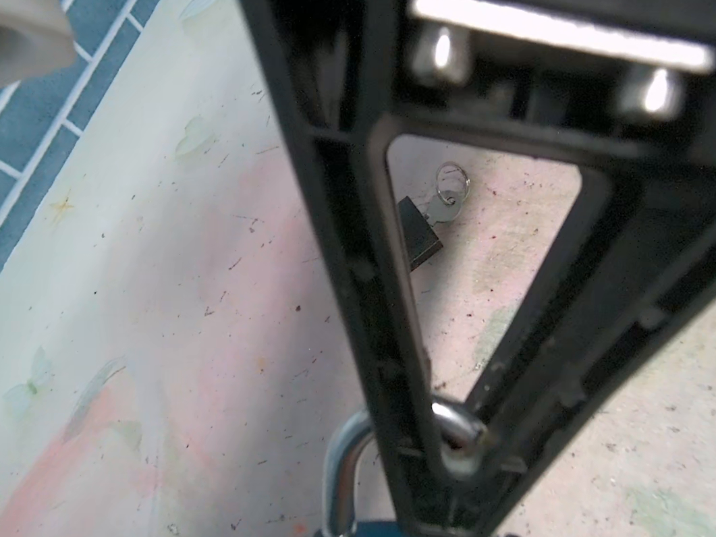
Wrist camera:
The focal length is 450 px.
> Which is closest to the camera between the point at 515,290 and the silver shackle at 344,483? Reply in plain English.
Of the two, the point at 515,290 and the silver shackle at 344,483, the one nearest the camera is the silver shackle at 344,483.
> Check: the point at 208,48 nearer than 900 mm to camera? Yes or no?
Yes.
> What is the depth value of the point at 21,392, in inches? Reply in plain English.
The range from the camera to the point at 21,392 is 13.1 in.
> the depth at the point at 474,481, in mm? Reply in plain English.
Along the camera's viewing axis, the point at 474,481 is 68 mm out.
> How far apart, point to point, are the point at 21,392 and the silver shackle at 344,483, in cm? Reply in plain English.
A string stretched from the point at 21,392 to the silver shackle at 344,483 would measure 33.4 cm.
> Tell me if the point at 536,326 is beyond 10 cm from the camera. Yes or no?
No.
